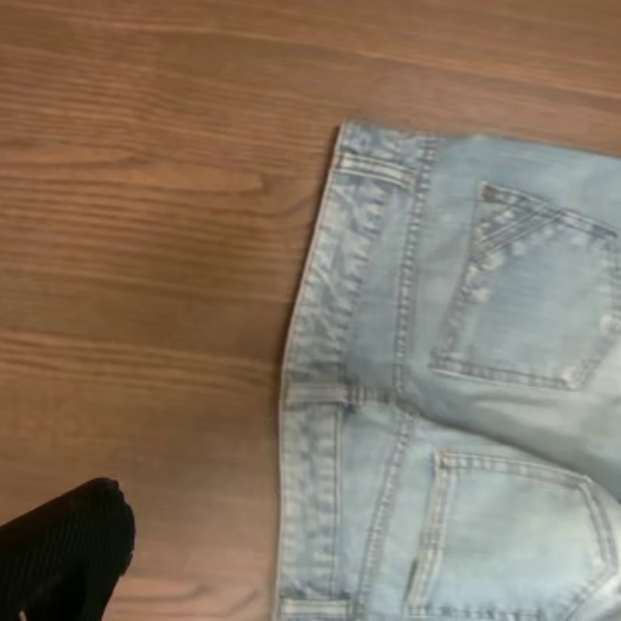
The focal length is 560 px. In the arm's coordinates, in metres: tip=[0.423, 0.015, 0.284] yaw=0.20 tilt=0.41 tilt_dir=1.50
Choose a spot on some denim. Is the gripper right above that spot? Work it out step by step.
Denim: at (592, 337)
Where the gripper would land: (342, 334)
Offset right in the picture ~ 0.178 m
Offset up in the picture ~ -0.001 m
Picture right, in the arm's axes = (cos(yaw), sin(yaw)) = (cos(0.20), sin(0.20)) = (0.980, 0.199)
Picture up, in the arm's axes = (-sin(yaw), cos(yaw)) = (-0.199, 0.980)
Move = offset right * picture right + offset up * picture up = 0.178 * (0.980, 0.199) + (-0.001) * (-0.199, 0.980) = (0.175, 0.034) m
New position = tip + move = (0.423, 0.015) + (0.175, 0.034) = (0.598, 0.049) m
Distance to move = sqrt(0.175**2 + 0.034**2) = 0.178 m
Lined up (within 0.02 m)? 0.178 >= 0.02, so no
